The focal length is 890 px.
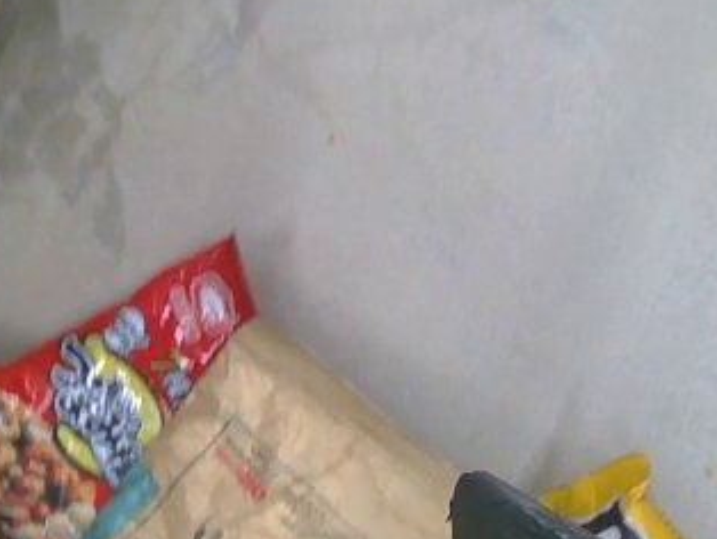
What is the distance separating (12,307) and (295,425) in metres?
0.137

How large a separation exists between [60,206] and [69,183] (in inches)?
0.40

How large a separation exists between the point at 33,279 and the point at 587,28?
9.37 inches

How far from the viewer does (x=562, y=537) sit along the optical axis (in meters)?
0.114

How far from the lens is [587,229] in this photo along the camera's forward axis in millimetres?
350

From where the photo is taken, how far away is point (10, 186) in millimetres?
354

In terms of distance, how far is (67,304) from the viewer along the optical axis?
34.6 cm

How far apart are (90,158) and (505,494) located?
270 millimetres

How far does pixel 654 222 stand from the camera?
1.149ft

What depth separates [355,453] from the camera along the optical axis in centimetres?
28.5

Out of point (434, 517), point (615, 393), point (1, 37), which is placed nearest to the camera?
point (434, 517)

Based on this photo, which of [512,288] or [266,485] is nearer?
[266,485]

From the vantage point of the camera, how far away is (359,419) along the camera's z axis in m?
0.290

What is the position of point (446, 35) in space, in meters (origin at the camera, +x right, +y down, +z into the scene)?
(0.033, -0.091, 0.363)

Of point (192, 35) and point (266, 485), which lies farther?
point (192, 35)

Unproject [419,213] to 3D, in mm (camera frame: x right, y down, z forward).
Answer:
(22, -21, 351)

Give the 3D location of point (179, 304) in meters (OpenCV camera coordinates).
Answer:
(-0.063, 0.012, 0.308)

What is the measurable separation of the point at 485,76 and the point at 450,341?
0.340 feet

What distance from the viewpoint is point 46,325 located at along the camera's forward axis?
0.345 metres

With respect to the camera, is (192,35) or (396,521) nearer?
(396,521)

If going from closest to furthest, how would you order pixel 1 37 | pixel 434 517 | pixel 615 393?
pixel 434 517, pixel 615 393, pixel 1 37

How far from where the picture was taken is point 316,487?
0.930 ft

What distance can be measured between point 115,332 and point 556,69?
0.195 metres
